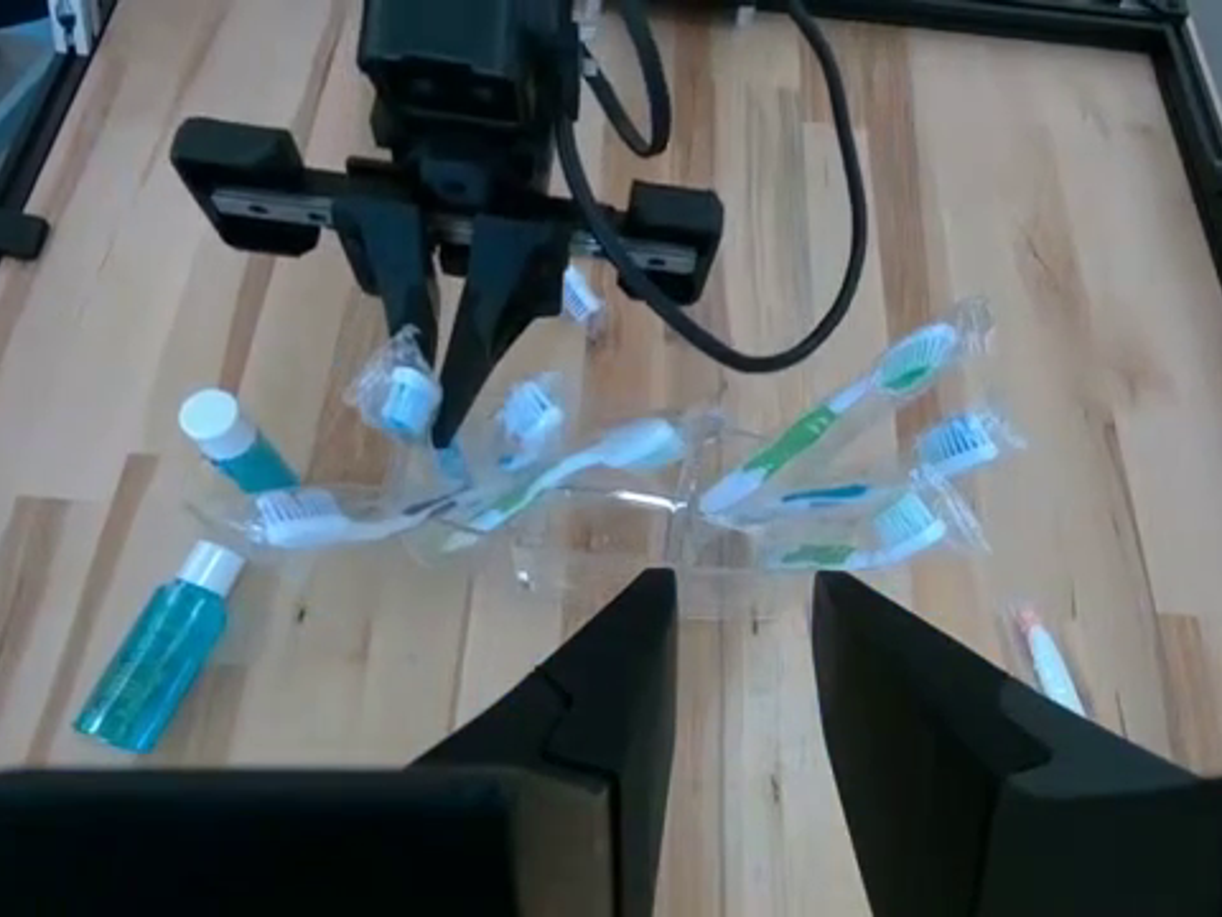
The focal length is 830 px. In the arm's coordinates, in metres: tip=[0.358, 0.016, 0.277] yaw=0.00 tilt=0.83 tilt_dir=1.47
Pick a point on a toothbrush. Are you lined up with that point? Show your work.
Toothbrush: at (912, 360)
Going straight down, the gripper lands at: (623, 794)
Gap right in the image ≈ 0.080 m
Gap up in the image ≈ 0.117 m
Image right, in the arm's axes = (cos(yaw), sin(yaw)) = (cos(0.00), sin(0.00)) = (1.000, 0.000)
Image up, in the arm's axes = (-sin(yaw), cos(yaw)) = (0.000, 1.000)
Move = gap right × image right + gap up × image up = 0.080 × (1.000, 0.000) + 0.117 × (0.000, 1.000) = (0.080, 0.117) m
Goal = tip + move = (0.358, 0.016) + (0.080, 0.117) = (0.438, 0.133) m
Distance to move = √(0.080² + 0.117²) = 0.142 m
Lined up (within 0.02 m)? 0.142 ≥ 0.02, so no
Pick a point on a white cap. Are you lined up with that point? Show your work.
White cap: at (217, 429)
Going straight down, the gripper lands at: (623, 794)
Gap right in the image ≈ -0.167 m
Gap up in the image ≈ 0.123 m
Image right, in the arm's axes = (cos(yaw), sin(yaw)) = (cos(0.00), sin(0.00)) = (1.000, 0.000)
Image up, in the arm's axes = (-sin(yaw), cos(yaw)) = (0.000, 1.000)
Move = gap right × image right + gap up × image up = -0.167 × (1.000, 0.000) + 0.123 × (0.000, 1.000) = (-0.167, 0.123) m
Goal = tip + move = (0.358, 0.016) + (-0.167, 0.123) = (0.191, 0.139) m
Distance to move = √((-0.167)² + 0.123²) = 0.207 m
Lined up (within 0.02 m)? 0.207 ≥ 0.02, so no
